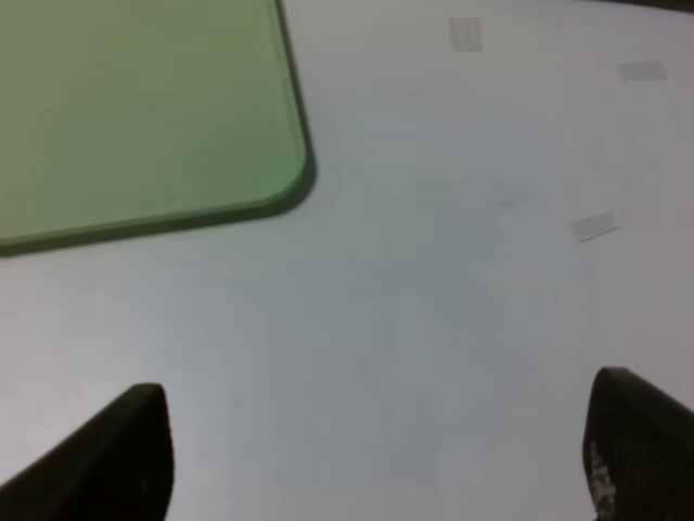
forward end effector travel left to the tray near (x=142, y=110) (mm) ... 247
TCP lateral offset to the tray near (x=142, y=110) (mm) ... 110 to the left
